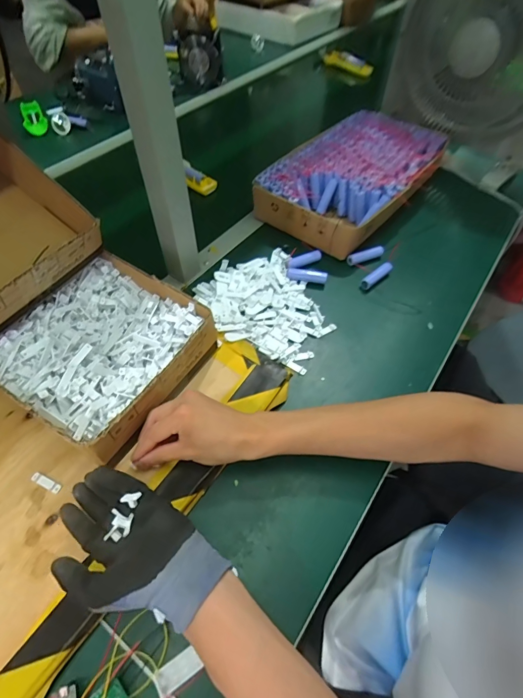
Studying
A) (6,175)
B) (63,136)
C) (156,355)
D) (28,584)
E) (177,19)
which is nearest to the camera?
(28,584)

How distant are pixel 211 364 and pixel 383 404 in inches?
9.16

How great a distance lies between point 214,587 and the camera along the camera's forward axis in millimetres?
300

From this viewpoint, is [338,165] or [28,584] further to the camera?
[338,165]

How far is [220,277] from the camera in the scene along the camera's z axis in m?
0.60

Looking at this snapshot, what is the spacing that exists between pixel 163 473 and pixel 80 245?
0.969ft

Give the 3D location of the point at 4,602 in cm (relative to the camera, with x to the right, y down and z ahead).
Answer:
(-24.3, 23.9, 35.3)

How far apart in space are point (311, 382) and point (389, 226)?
0.39 m

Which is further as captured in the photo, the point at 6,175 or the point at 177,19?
the point at 177,19

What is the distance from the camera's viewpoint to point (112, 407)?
1.394 feet

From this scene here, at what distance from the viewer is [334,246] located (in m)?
0.67

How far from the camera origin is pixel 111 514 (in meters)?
0.37

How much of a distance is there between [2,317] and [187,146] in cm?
119.3

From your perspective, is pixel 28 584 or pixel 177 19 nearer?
pixel 28 584

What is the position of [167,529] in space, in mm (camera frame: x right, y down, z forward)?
(-82, 156, 323)

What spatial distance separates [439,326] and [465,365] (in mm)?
248

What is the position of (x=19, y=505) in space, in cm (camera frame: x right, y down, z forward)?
(-26.1, 16.9, 40.2)

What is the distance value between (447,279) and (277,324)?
1.454 ft

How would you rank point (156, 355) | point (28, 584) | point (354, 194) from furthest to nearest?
point (354, 194) > point (156, 355) > point (28, 584)

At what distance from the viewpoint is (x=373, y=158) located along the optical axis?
0.76 m

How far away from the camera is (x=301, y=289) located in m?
0.61

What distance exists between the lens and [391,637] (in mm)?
417

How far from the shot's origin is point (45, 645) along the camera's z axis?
331 millimetres
